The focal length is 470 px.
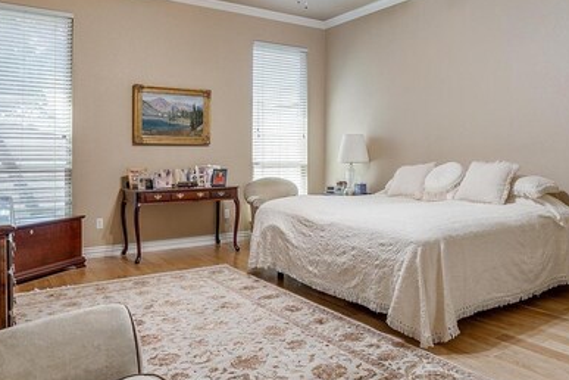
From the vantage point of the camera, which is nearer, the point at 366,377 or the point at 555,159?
the point at 366,377

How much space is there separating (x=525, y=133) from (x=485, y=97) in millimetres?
522

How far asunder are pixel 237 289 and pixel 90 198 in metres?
2.10

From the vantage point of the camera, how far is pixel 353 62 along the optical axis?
595 cm

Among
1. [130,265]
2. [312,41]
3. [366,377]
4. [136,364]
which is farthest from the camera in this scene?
[312,41]

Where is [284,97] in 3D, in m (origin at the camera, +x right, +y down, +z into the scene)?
(0.01, -1.21, 6.17)

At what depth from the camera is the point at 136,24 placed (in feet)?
16.7

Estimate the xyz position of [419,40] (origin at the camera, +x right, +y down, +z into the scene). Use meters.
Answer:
(1.46, -1.61, 4.98)

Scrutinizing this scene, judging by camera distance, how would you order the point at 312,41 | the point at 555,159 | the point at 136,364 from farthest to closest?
the point at 312,41 → the point at 555,159 → the point at 136,364

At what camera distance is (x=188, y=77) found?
17.9 ft

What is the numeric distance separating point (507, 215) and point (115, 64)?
4.05 m

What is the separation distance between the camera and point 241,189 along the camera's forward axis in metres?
5.83

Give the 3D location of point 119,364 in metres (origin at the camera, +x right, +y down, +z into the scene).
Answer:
(-0.51, 0.54, 1.53)

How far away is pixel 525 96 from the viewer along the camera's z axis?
4042 mm

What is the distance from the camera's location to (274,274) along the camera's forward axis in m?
4.33

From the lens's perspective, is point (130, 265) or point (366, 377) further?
point (130, 265)

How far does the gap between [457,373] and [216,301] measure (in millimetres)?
1792

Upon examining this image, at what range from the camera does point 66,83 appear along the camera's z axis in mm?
4801

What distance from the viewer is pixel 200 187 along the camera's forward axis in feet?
16.9

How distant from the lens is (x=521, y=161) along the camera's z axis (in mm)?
4112

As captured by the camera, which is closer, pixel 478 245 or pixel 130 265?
pixel 478 245

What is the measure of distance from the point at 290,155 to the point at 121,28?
251 cm

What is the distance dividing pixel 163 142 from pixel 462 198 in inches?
126
